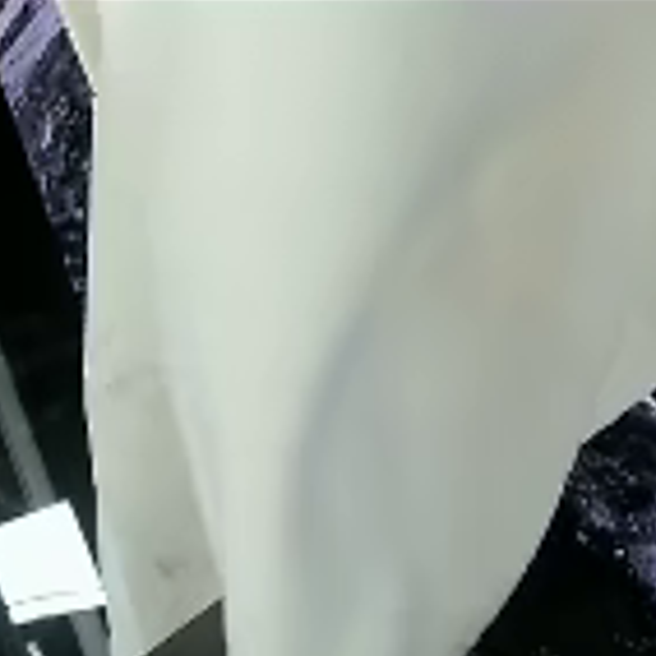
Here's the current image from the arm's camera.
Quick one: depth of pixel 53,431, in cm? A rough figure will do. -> 44 cm or so.
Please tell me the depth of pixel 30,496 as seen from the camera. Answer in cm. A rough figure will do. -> 44 cm.
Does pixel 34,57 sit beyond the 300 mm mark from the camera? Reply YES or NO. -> YES
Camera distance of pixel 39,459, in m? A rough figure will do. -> Approximately 0.44 m.
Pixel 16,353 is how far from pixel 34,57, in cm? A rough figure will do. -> Best guess: 12 cm.
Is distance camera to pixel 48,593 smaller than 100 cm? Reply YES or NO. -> YES
